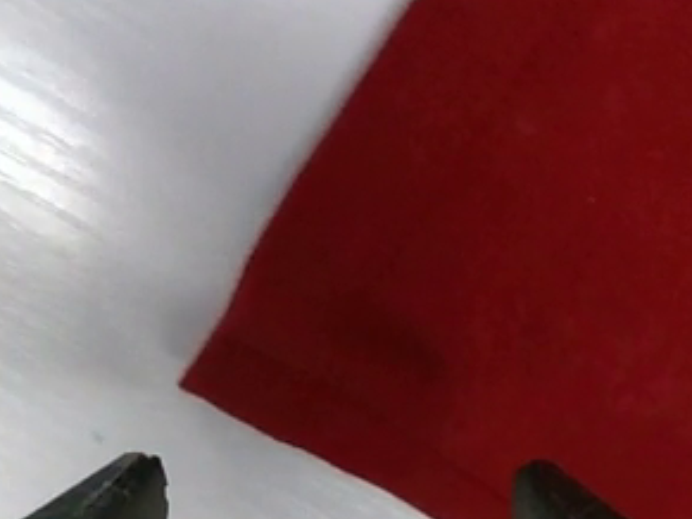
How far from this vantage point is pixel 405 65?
0.15 metres

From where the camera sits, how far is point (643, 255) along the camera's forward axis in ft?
0.53

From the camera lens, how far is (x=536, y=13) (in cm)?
14.7

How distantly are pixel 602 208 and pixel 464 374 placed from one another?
3.7 centimetres

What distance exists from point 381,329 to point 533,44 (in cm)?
5.3

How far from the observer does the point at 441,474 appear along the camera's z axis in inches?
6.76

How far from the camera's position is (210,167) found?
15.3cm

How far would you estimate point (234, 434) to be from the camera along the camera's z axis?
0.17m

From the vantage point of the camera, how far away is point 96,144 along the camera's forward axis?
15.0 centimetres

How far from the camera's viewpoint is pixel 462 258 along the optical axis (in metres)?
0.16

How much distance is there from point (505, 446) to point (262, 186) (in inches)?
2.57

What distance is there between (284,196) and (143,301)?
30mm

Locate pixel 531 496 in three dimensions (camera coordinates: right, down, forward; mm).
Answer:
(27, 34, 131)

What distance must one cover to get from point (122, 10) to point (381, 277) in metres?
0.06

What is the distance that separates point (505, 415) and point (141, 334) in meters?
0.07

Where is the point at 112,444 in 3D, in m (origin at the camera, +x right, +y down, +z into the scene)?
(-0.042, 0.033, 0.167)

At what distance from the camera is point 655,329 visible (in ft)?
0.54

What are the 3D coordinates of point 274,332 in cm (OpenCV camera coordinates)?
(-1.2, 1.3, 16.1)
